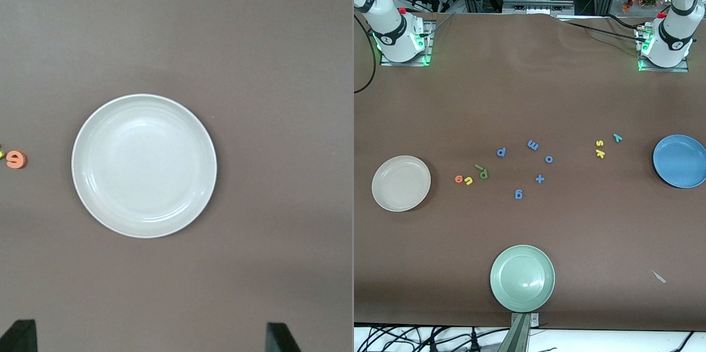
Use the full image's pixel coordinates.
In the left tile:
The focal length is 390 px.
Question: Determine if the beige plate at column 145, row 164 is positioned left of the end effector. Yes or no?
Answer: Yes

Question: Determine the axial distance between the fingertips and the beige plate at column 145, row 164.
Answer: Approximately 39.5 cm

